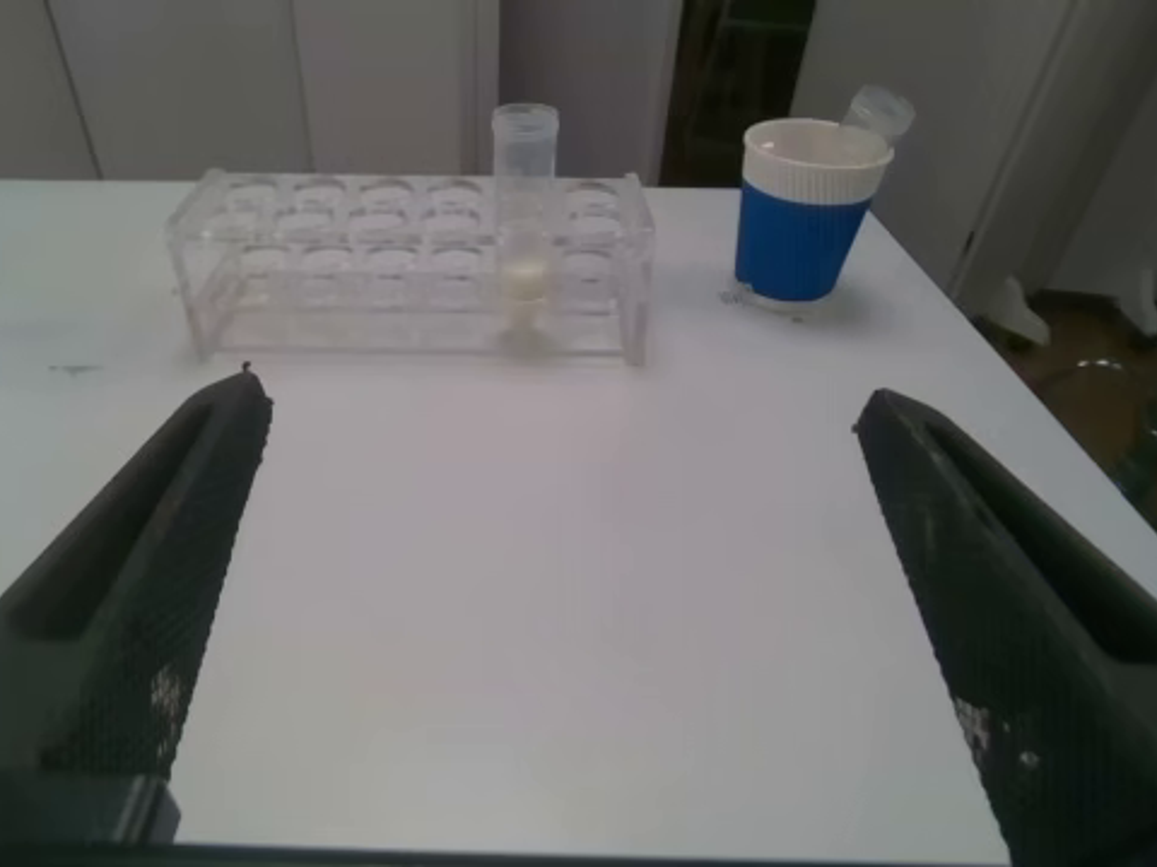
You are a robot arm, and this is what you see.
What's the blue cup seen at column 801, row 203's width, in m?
0.065 metres.

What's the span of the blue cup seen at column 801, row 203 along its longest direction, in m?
0.105 metres.

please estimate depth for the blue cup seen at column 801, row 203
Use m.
0.413 metres.

